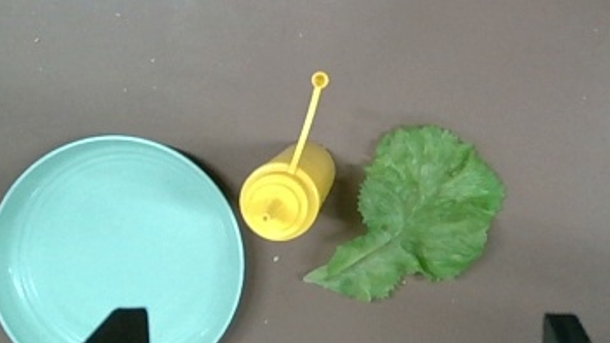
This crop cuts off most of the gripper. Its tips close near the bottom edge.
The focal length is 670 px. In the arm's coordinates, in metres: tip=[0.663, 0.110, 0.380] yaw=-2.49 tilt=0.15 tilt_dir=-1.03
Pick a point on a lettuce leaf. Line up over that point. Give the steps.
Lettuce leaf: pixel (416, 207)
Spot straight below the gripper: (371, 174)
Gap right in the image: about 0.036 m
Gap up in the image: about -0.026 m
Image right, in the arm's axes = (cos(yaw), sin(yaw)) = (cos(-2.49), sin(-2.49)) = (-0.795, -0.606)
Image up, in the arm's axes = (-sin(yaw), cos(yaw)) = (0.606, -0.795)
Move = gap right * image right + gap up * image up = 0.036 * (-0.795, -0.606) + (-0.026) * (0.606, -0.795) = (-0.044, -0.001) m
Goal = tip + move = (0.663, 0.110) + (-0.044, -0.001) = (0.619, 0.109) m
Distance to move = sqrt((-0.044)^2 + (-0.001)^2) = 0.044 m
Lined up before moving (within 0.02 m)? 0.044 >= 0.02, so no
